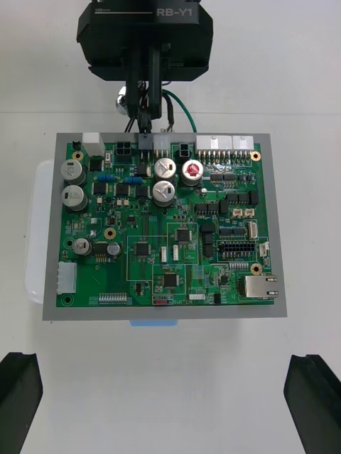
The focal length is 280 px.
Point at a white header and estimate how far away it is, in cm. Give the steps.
Location: (67, 277)
Endpoints: (66, 293), (67, 263)
Size in pixels = √((67 - 66)² + (293 - 263)²) = 30 px
Physical size ≈ 2.3 cm
Depth = focal length × physical size / size in pixels = 280 × 2.3 / 30 = 21.5 cm
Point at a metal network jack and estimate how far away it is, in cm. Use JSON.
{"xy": [260, 286], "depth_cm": 20.5}
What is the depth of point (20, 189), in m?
0.388
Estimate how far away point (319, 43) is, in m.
0.456
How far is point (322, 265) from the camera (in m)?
0.373
